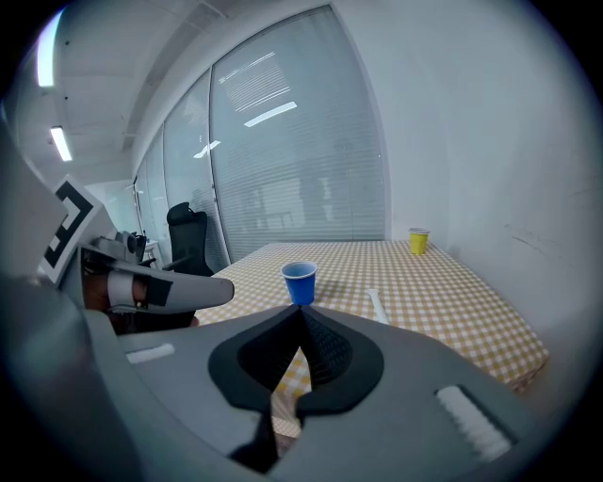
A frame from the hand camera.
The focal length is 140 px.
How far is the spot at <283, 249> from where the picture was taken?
It's 66 centimeters away.
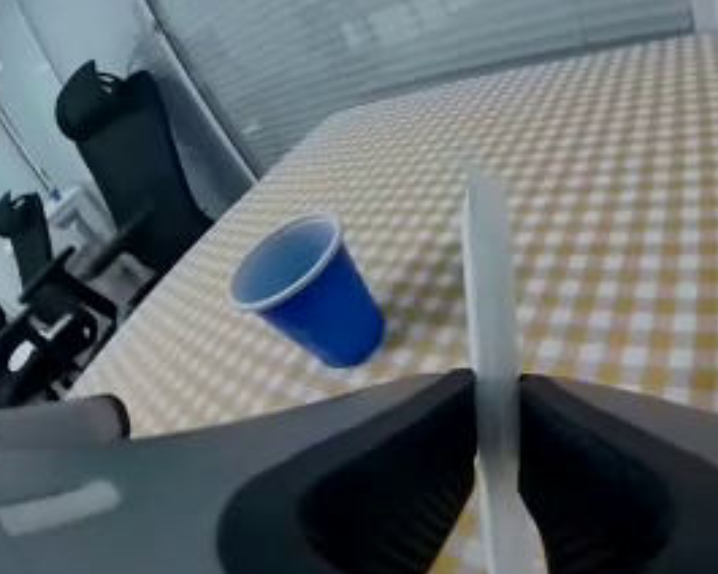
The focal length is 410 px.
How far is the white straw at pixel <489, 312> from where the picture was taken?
It's 10 centimeters away.
